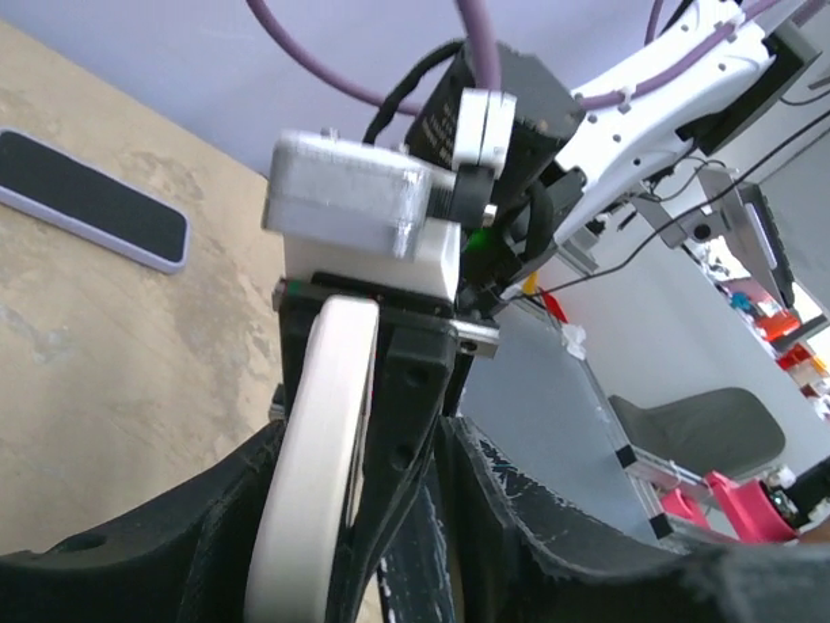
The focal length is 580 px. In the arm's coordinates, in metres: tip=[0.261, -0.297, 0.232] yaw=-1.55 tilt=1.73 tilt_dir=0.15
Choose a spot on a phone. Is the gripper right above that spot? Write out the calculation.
Phone: at (30, 177)
Spot straight below the gripper: below the image
Offset right in the image ~ -0.171 m
Offset up in the image ~ 0.296 m
Image right, in the arm's axes = (cos(yaw), sin(yaw)) = (cos(-1.55), sin(-1.55)) = (0.021, -1.000)
Image up, in the arm's axes = (-sin(yaw), cos(yaw)) = (1.000, 0.021)
Move = offset right * image right + offset up * image up = -0.171 * (0.021, -1.000) + 0.296 * (1.000, 0.021) = (0.292, 0.177) m
Goal = tip + move = (0.261, -0.297) + (0.292, 0.177) = (0.553, -0.120) m
Length of the move = sqrt(0.292**2 + 0.177**2) = 0.341 m
Lined up (within 0.02 m)? 0.341 >= 0.02, so no
